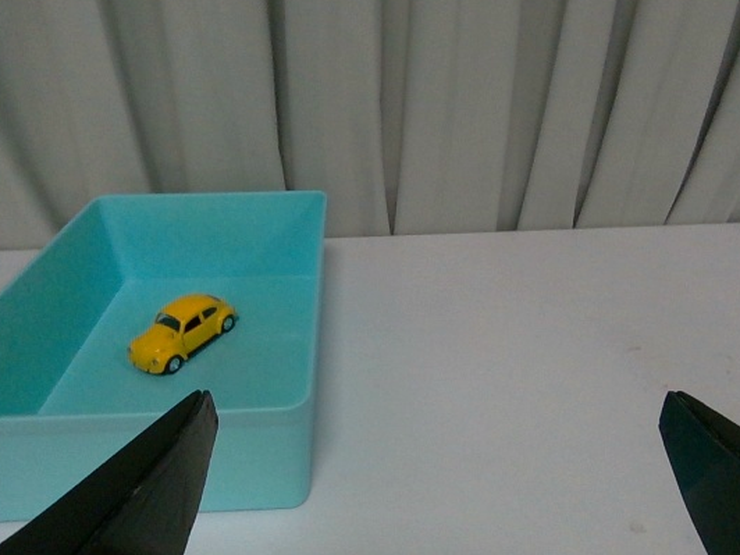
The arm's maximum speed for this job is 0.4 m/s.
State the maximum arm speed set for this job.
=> The maximum arm speed is 0.4 m/s.
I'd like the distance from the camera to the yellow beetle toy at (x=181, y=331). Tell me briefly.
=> About 45.6 cm.
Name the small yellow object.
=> A toy car
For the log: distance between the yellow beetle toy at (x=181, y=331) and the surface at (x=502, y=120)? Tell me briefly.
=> It comes to 38.9 cm.
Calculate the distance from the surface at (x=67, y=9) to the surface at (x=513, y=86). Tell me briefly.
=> 43.4 cm
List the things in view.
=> A yellow toy car, a turquoise box, a white table, a pale grey curtain and two dark gripper fingers are in view.
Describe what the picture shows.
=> A yellow toy car sits inside an open turquoise box on the left of a white table, with a pale curtain behind and dark gripper fingers at the lower edges.
